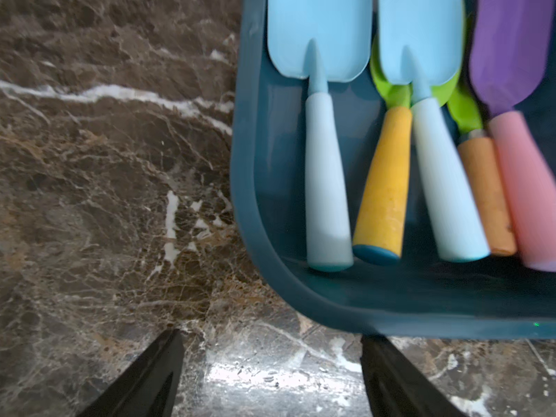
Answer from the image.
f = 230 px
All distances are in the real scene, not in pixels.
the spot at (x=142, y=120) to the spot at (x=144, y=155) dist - 2 cm
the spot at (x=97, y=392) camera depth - 12 cm
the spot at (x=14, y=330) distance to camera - 11 cm
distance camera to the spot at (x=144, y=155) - 14 cm
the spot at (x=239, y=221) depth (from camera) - 7 cm
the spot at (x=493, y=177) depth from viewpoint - 17 cm
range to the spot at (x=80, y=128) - 13 cm
